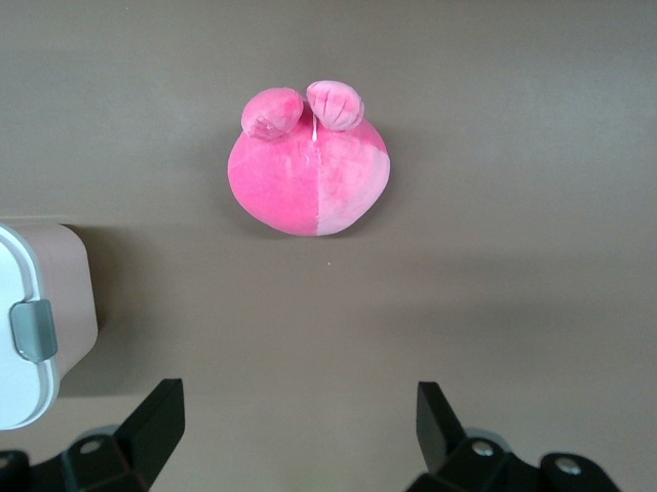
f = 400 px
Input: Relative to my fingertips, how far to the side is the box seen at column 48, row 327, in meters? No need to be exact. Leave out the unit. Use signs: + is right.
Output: -0.29
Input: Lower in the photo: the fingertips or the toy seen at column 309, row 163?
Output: The fingertips.
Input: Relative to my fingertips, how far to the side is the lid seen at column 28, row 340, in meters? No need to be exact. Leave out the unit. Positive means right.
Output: -0.30
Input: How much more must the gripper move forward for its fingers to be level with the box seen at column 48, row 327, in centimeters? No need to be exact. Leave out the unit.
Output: 25
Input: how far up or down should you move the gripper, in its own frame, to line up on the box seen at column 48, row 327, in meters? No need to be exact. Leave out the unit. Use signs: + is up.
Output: -0.06
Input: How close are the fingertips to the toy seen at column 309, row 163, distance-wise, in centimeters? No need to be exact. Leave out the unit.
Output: 28
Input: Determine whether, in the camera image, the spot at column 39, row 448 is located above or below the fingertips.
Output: Below.
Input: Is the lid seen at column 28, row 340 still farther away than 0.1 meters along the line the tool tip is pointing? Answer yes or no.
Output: Yes.
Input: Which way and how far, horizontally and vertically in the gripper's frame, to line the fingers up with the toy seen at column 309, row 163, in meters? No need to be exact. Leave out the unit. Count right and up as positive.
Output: (-0.01, 0.12)
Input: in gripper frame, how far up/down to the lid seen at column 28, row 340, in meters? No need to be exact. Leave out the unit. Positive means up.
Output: -0.07
